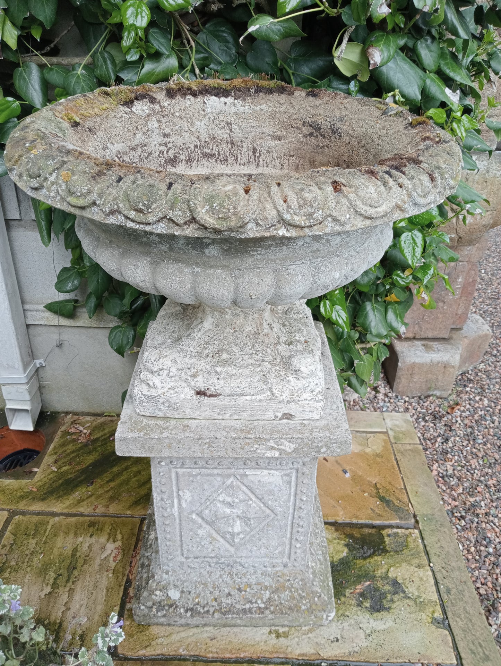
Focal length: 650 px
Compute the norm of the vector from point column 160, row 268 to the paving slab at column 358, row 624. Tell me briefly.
About 61.3 cm, straight-line.
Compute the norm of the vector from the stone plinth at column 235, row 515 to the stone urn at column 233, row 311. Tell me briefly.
About 29.8 cm, straight-line.
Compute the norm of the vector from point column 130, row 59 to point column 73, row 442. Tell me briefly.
About 71.8 cm, straight-line.
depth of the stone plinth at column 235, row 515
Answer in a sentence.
The camera is 93.7 cm from the stone plinth at column 235, row 515.
